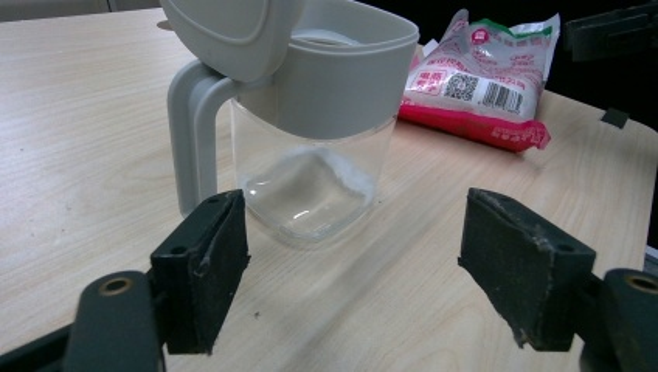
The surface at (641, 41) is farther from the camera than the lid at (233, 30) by 12.9 cm.
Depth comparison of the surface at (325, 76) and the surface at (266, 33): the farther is the surface at (325, 76).
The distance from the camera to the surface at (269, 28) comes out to 8.8 cm.
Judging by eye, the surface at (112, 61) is 32.5 cm from the camera.
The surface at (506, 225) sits 7.9 cm from the camera.
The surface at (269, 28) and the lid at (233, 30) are 1.7 cm apart.
